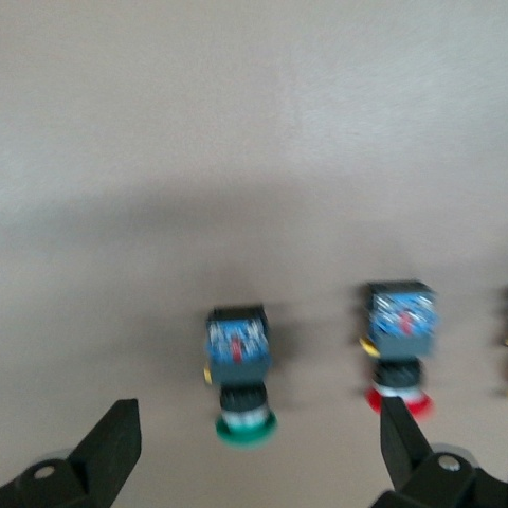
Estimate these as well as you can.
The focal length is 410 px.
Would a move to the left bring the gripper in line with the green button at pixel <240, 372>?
Yes
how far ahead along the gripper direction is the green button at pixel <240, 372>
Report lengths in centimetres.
6
